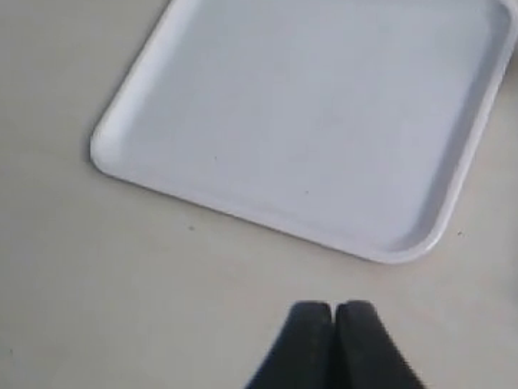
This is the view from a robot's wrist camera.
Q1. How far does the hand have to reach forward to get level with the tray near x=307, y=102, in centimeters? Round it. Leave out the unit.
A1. 35

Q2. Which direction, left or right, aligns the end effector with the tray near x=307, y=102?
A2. left

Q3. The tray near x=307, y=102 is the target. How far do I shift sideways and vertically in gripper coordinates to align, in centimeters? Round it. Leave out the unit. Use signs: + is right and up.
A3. -1, -5

